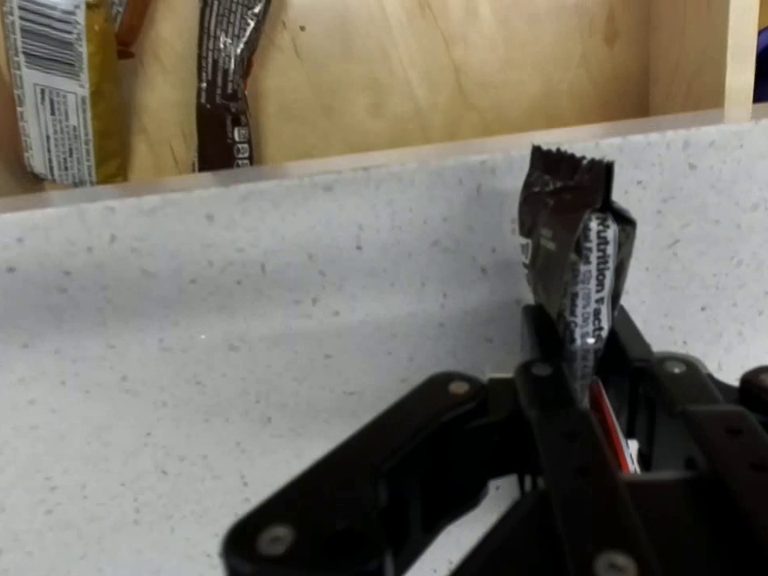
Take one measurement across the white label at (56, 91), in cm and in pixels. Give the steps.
True size ≈ 3.6 cm
Opposite edges: (15, 94), (88, 90)
Size in pixels = √((88 − 15)² + (94 − 90)²) = 73 px
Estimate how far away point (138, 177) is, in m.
0.33
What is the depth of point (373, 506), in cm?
8.9
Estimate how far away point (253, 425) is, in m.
0.21
